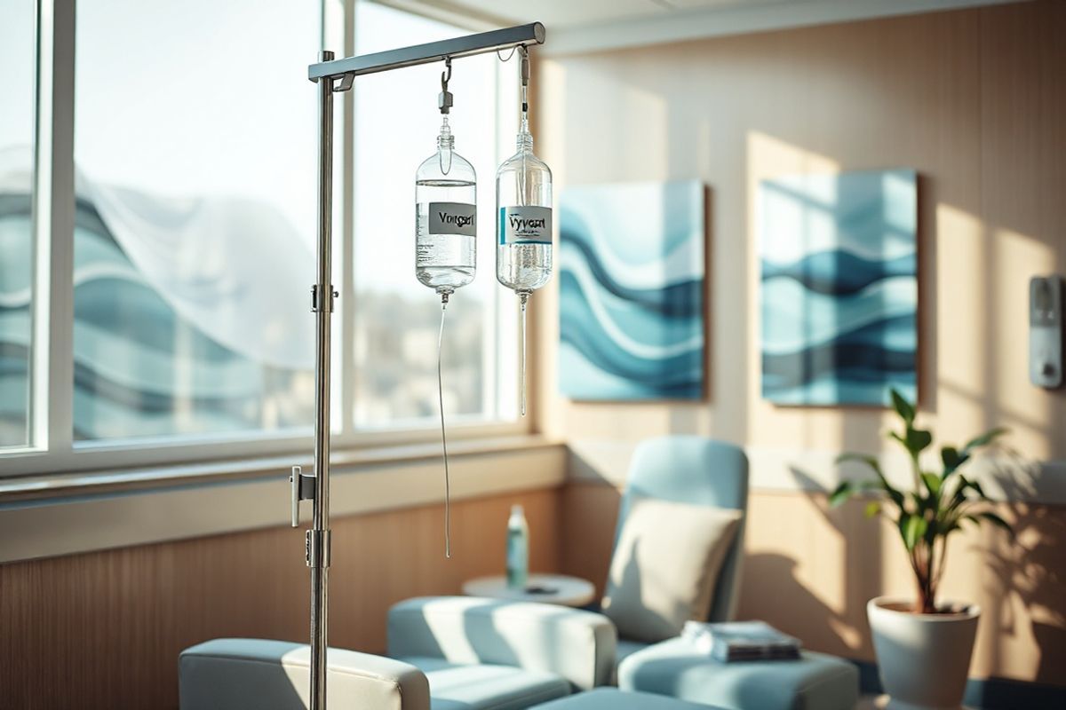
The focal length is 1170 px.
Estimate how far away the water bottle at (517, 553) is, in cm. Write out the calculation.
Edges: (517, 504), (517, 590)
Actual size ≈ 29.5 cm
Apparent size = 590 − 504 = 86 px
Depth = focal length × actual size / apparent size = 1170 × 29.5 / 86 = 401.3 cm
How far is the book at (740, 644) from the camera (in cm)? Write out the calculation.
Edges: (685, 641), (800, 642)
Actual size ≈ 31.9 cm
Apparent size = √((800 − 685)² + (642 − 641)²) = 115 px
Depth = focal length × actual size / apparent size = 1170 × 31.9 / 115 = 324.5 cm
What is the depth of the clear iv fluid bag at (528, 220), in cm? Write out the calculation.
Edges: (524, 126), (523, 294)
Actual size ≈ 26.7 cm
Apparent size = √((524 − 523)² + (294 − 126)²) = 168 px
Depth = focal length × actual size / apparent size = 1170 × 26.7 / 168 = 185.9 cm
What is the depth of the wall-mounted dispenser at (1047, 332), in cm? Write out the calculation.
Edges: (1047, 275), (1047, 390)
Actual size ≈ 39.2 cm
Apparent size = 390 − 275 = 115 px
Depth = focal length × actual size / apparent size = 1170 × 39.2 / 115 = 398.8 cm
